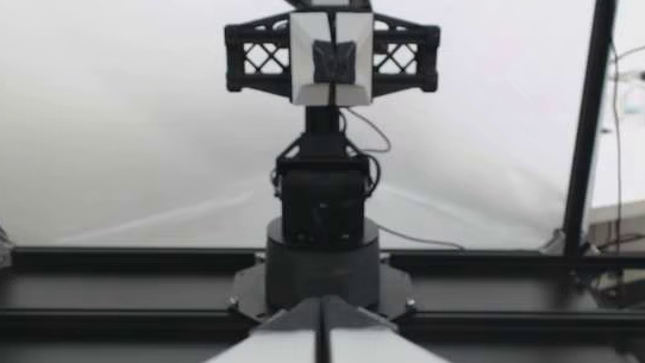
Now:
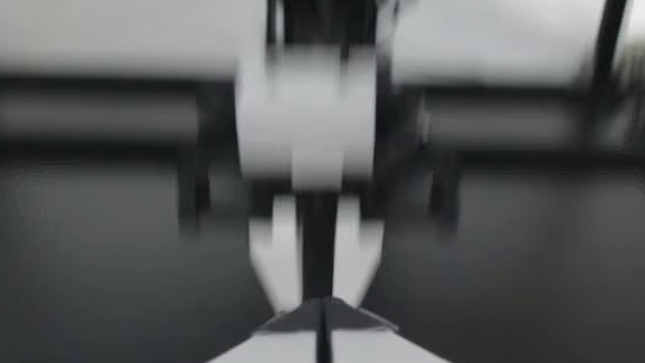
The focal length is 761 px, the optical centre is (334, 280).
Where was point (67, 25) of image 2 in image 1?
[84, 209]
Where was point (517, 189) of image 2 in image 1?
[497, 355]
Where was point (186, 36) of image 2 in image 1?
[192, 218]
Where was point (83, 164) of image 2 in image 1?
[94, 334]
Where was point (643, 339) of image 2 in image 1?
out of view
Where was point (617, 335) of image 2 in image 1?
out of view
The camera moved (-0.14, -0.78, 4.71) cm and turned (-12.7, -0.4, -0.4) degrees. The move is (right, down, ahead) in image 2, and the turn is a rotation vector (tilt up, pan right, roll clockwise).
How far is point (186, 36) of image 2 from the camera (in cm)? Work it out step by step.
In image 1: (192, 218)
Lens distortion: small
With the camera's turn undone = (192, 218) rotated by (12.7, 0.4, 0.4) degrees = (192, 41)
Shift in x = 192 - 186 = 6 px, too small to triangulate
Estimated depth ≈ 89.0 cm
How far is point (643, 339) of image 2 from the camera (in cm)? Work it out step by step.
In image 1: out of view, so can't triangulate
Estimated depth ≈ 52.9 cm
